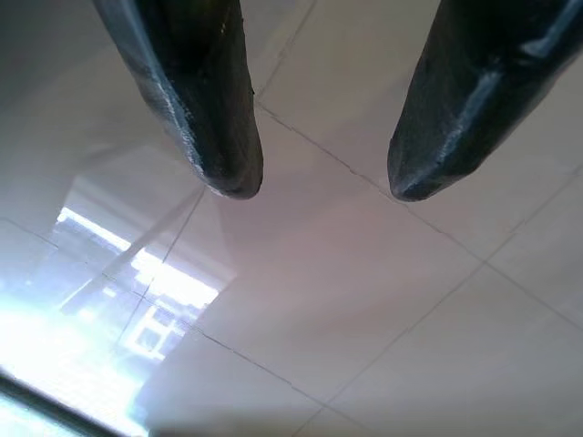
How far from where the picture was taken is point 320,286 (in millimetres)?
851

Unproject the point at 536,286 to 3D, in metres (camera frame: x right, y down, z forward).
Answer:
(0.555, 0.141, 0.814)

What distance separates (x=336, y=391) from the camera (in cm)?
96.4

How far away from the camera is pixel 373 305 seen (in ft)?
2.805

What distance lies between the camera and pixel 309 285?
0.853 metres

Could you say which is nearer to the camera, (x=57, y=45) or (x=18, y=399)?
(x=57, y=45)

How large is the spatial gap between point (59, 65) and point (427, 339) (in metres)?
1.060

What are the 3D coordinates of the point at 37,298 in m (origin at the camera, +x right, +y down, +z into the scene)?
(-0.682, 0.201, 0.978)

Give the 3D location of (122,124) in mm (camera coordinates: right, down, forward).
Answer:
(-374, -221, 808)

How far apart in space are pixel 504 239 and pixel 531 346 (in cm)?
27.8

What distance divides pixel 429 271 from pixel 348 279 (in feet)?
0.598

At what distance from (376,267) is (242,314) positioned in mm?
347

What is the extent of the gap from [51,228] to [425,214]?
0.886m

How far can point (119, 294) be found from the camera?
93.1 cm

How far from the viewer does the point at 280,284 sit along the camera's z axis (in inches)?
33.87

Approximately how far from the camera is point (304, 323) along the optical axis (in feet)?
2.922

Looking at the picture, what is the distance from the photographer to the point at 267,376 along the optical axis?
0.974 metres

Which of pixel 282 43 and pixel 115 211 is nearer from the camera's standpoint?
pixel 282 43

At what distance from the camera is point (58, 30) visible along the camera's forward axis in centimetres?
80.9

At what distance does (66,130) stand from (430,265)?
88.0cm
